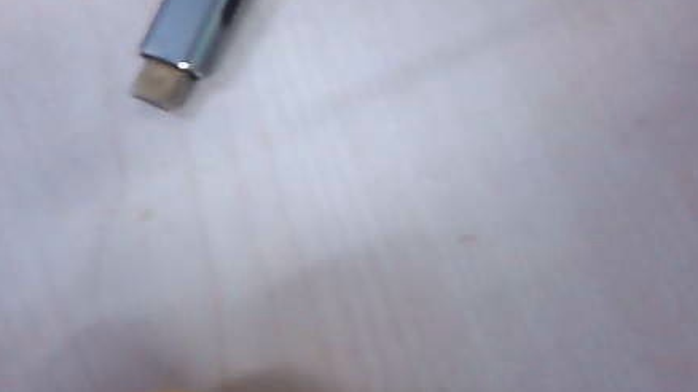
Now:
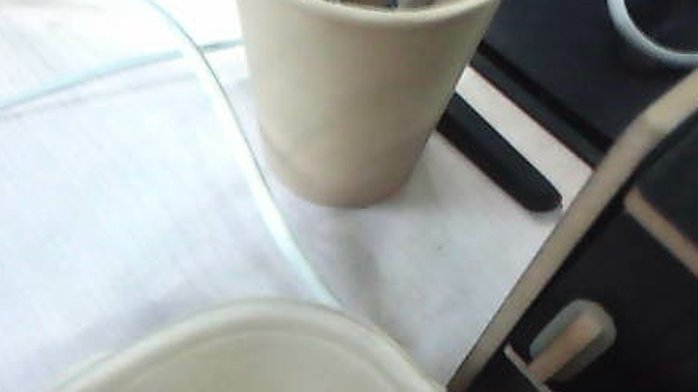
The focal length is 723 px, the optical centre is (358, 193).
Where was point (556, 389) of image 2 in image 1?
out of view
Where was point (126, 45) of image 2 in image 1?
out of view
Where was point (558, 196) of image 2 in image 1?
out of view
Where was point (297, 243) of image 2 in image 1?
out of view
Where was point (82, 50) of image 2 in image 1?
out of view
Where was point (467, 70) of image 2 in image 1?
out of view
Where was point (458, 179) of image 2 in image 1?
out of view
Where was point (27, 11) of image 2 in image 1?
out of view
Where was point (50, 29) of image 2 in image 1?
out of view
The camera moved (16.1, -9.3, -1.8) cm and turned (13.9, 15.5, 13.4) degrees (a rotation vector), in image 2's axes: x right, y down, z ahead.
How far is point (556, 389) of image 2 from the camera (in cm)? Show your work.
In image 1: out of view, so can't triangulate
Estimated depth: about 14.8 cm
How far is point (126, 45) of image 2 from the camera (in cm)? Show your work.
In image 1: out of view, so can't triangulate
Estimated depth: about 25.7 cm
